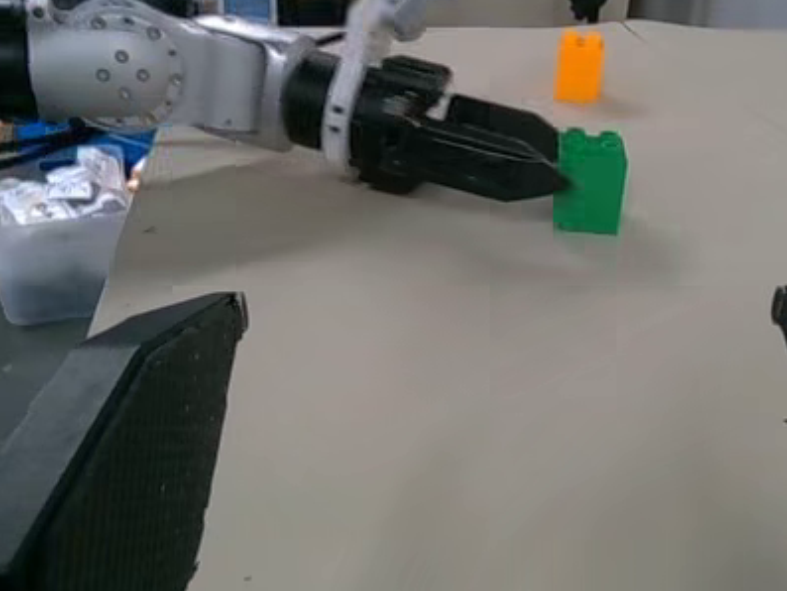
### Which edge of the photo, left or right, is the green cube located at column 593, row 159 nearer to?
right

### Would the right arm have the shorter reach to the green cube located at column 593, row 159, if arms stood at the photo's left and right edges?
yes

